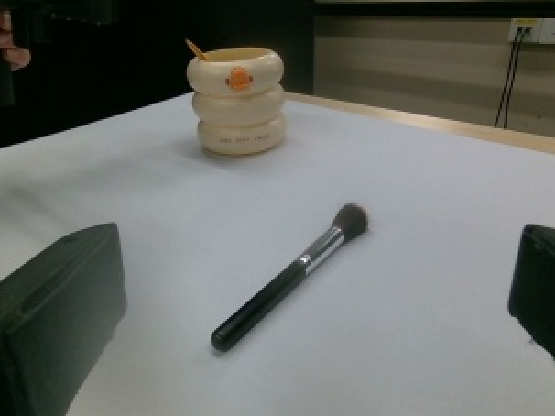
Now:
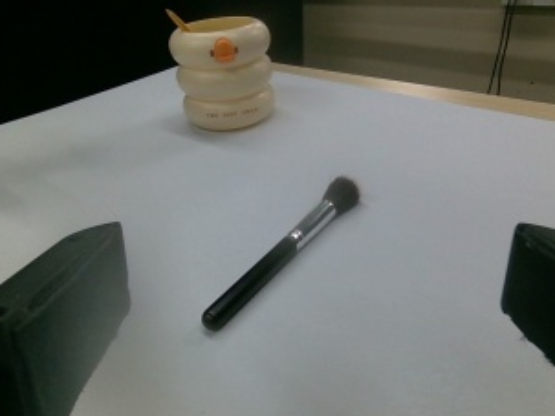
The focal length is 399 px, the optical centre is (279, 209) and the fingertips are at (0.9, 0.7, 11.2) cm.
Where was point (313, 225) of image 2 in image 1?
[321, 250]
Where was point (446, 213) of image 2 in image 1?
[452, 242]
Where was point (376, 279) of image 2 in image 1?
[383, 305]
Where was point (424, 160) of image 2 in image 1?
[431, 190]
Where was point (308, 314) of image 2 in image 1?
[316, 337]
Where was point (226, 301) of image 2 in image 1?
[235, 322]
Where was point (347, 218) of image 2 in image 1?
[355, 244]
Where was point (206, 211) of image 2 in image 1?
[216, 234]
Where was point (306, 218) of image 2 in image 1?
[315, 244]
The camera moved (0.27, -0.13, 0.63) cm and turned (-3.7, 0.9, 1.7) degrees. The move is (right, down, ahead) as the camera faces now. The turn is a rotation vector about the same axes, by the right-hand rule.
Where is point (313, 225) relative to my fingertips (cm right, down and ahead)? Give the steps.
In image 1: (321, 250)
Lens distortion: small
Without the rotation = (321, 250) rotated by (3.7, -0.9, -1.7) degrees = (315, 223)
Parallax in x = 315 - 313 = 2 px, too small to triangulate
Depth by eye ≈ 25.9 cm
Right of the camera = (x - centre x) · depth / focal length = (313 - 279) · 25.9 / 399 = 2.2 cm
Down from the camera = (y - centre y) · depth / focal length = (225 - 209) · 25.9 / 399 = 1.0 cm
Offset = (right, down, depth) - fingertips = (2.2, 1.0, 25.9) - (0.9, 0.7, 11.2) = (1.3, 0.3, 14.7) cm
Is that point where the fingertips would close? no
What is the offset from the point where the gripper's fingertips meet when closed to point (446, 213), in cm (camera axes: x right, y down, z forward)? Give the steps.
In image 1: (452, 242)
Lens distortion: small
Without the rotation = (452, 242) rotated by (3.7, -0.9, -1.7) degrees = (445, 211)
Parallax in y = 211 - 213 = -2 px, too small to triangulate
Depth by eye ≈ 27.2 cm
Right of the camera = (x - centre x) · depth / focal length = (446 - 279) · 27.2 / 399 = 11.4 cm
Down from the camera = (y - centre y) · depth / focal length = (213 - 209) · 27.2 / 399 = 0.3 cm
Offset = (right, down, depth) - fingertips = (11.4, 0.3, 27.2) - (0.9, 0.7, 11.2) = (10.5, -0.4, 16.0) cm
Is that point where the fingertips would close? no
